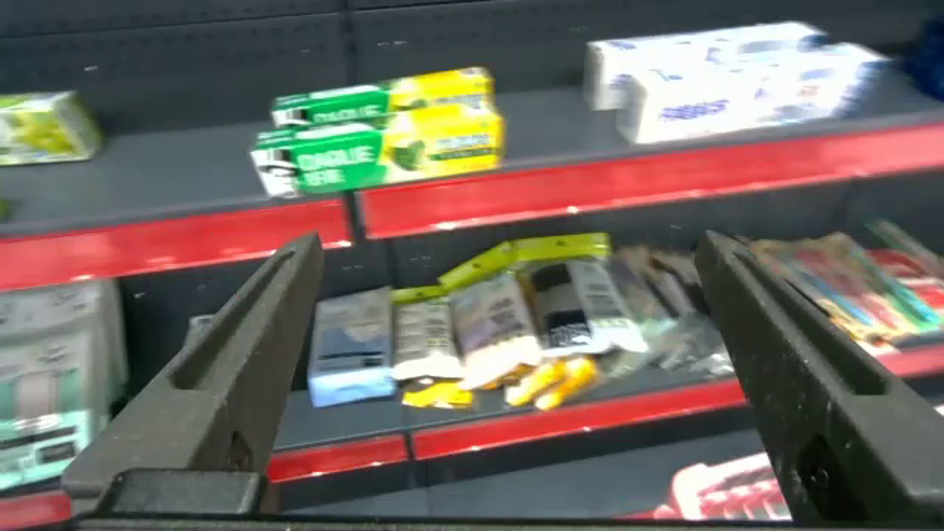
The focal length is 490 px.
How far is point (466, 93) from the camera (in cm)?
42.4
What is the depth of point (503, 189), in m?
0.40
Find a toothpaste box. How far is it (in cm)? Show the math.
Pixel: (440, 140)
Opposite edges: (256, 167), (502, 132)
Span in pixels = √((502 − 256)² + (167 − 132)²) = 248 px
Physical span ≈ 18.7 cm
Distance from the camera = focal length × physical span ÷ span in pixels = 490 × 18.7 ÷ 248 = 36.9 cm
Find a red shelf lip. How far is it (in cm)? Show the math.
Pixel: (503, 196)
Opposite edges: (651, 155), (657, 202)
Span in pixels = √((657 − 651)² + (202 − 155)²) = 47 px
Physical span ≈ 4.1 cm
Distance from the camera = focal length × physical span ÷ span in pixels = 490 × 4.1 ÷ 47 = 42.7 cm
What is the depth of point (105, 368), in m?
0.72
